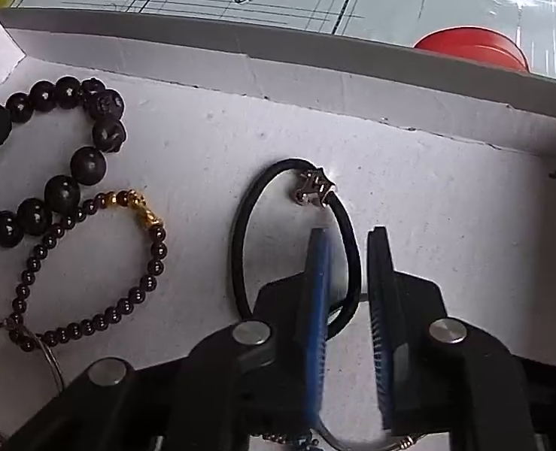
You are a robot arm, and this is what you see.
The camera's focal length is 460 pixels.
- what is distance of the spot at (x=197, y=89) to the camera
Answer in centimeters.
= 18.3
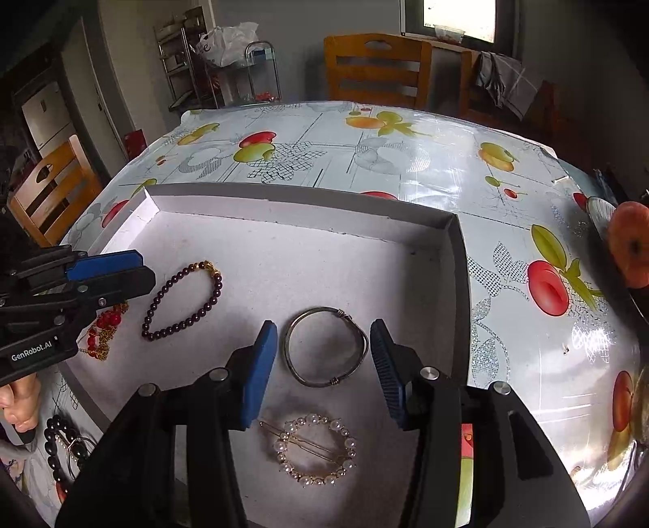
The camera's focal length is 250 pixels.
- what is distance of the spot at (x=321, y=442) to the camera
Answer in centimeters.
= 10.2
